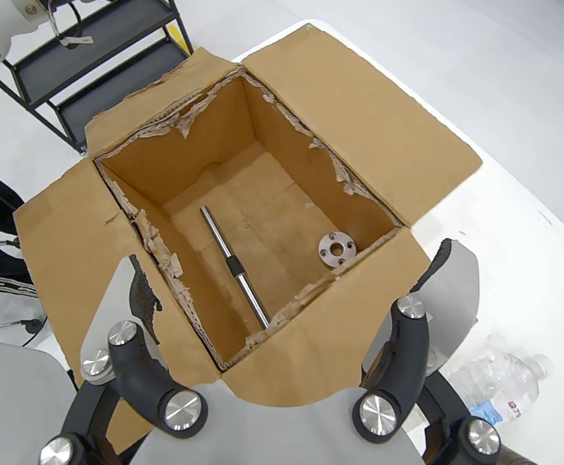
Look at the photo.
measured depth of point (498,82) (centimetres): 128.3
